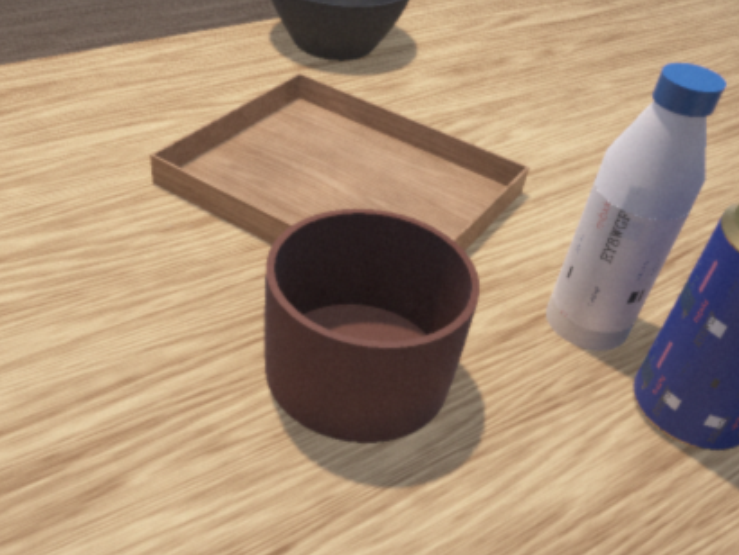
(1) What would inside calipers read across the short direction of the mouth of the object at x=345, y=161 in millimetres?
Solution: 169
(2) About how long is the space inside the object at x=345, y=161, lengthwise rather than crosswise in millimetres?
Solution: 205
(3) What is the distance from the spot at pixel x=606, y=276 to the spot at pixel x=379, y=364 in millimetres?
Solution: 155
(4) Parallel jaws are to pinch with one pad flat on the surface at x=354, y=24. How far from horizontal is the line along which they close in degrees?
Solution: 22
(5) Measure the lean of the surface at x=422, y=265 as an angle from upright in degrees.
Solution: 0
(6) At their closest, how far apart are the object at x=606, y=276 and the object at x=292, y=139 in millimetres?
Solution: 67
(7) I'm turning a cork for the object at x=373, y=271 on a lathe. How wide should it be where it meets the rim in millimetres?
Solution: 99
